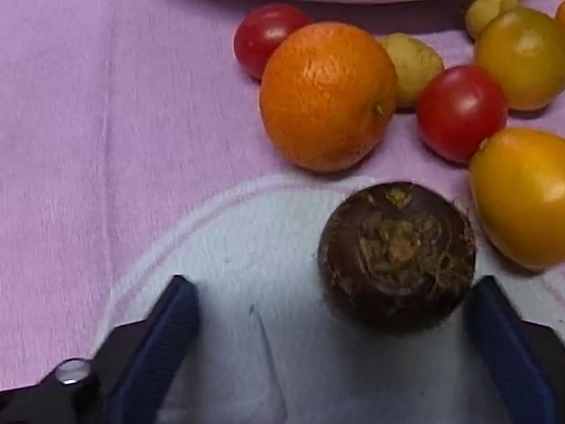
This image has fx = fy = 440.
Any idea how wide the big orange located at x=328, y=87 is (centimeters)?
4 centimetres.
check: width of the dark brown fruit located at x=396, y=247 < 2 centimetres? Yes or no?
No.
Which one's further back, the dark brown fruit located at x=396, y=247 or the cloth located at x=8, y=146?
The cloth.
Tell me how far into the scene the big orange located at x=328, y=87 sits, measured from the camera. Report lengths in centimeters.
11 centimetres.
